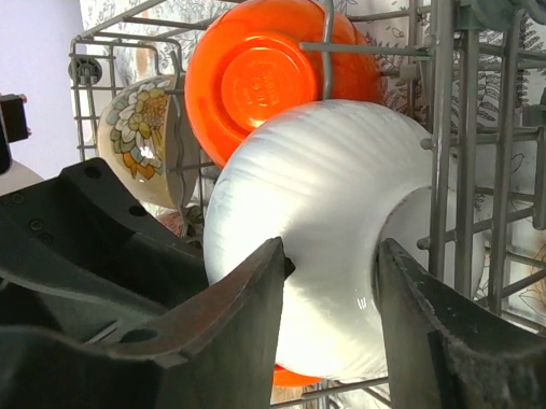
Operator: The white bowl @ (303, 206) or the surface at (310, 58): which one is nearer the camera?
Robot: Pretty sure it's the white bowl @ (303, 206).
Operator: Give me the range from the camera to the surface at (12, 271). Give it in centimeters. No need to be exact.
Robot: 18cm from the camera.
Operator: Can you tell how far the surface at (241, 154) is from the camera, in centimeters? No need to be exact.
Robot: 17cm.
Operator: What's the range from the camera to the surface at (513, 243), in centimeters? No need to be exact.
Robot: The surface at (513, 243) sits about 21cm away.
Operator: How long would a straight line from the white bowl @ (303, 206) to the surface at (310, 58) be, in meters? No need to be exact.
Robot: Close to 0.08m.
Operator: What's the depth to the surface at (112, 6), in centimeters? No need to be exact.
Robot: The surface at (112, 6) sits about 65cm away.
